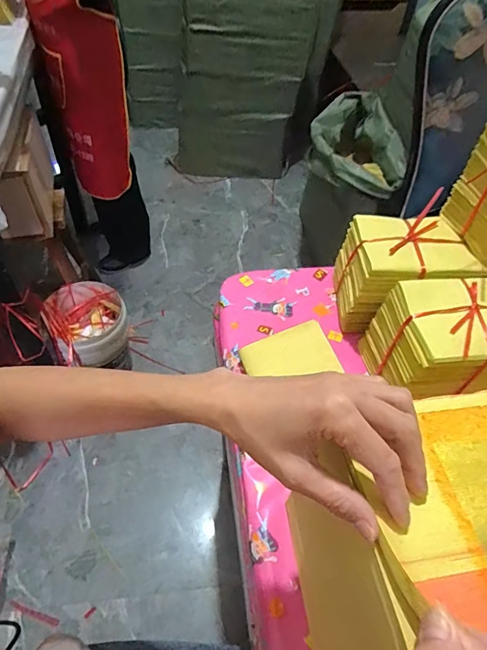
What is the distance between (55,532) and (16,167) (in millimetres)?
940

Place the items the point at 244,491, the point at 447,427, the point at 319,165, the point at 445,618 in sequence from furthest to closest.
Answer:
1. the point at 319,165
2. the point at 244,491
3. the point at 447,427
4. the point at 445,618

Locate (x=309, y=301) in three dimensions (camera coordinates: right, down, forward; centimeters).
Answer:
(10.4, -3.6, 68.8)

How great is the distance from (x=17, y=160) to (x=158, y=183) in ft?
3.523

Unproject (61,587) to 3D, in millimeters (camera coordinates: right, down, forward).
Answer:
(-460, 664, 1028)

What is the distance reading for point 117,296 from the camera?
1.353 m

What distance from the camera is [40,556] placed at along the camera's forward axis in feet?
3.543

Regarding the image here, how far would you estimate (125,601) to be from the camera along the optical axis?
3.368 ft

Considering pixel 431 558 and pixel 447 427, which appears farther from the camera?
pixel 447 427

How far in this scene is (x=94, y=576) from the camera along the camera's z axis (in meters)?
1.049

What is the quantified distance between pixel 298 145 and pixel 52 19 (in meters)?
1.226

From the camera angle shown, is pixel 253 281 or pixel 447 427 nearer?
pixel 447 427

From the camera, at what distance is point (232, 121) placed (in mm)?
1952

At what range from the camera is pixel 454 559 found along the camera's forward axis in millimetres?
251

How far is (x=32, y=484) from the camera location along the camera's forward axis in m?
1.188

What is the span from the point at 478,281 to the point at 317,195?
1.439m

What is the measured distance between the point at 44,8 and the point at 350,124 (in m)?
1.021

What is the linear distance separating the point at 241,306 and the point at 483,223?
342 millimetres

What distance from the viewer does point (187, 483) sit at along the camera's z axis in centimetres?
122.8

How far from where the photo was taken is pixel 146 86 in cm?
207.2

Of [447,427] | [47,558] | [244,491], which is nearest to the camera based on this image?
[447,427]

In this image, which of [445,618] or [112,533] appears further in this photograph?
[112,533]

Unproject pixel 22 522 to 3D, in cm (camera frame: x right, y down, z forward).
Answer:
(-61.1, 54.6, 112.9)
